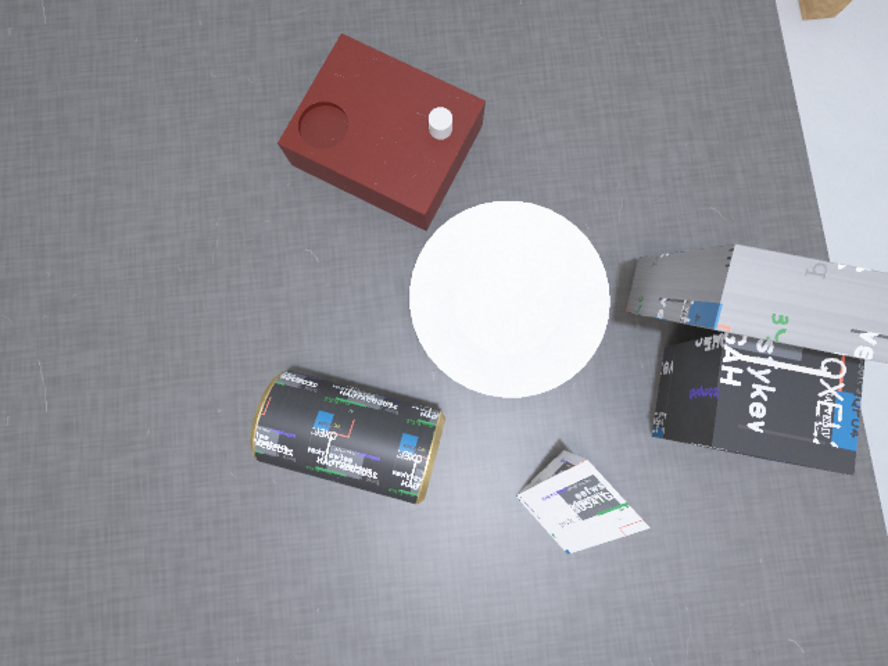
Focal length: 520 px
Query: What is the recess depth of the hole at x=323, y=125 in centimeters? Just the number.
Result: 0.5
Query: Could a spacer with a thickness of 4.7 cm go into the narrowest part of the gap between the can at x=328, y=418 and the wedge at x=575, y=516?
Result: yes
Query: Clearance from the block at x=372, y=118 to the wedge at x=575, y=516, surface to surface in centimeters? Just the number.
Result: 20.4
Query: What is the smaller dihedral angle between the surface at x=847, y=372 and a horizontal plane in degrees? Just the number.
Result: 0
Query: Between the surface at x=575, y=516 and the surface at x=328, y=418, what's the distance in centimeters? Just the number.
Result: 18.5
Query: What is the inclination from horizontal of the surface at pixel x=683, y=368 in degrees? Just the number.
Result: 90
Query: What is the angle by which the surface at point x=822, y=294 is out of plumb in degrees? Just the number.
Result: 76
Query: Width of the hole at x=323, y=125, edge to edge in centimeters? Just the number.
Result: 3.8
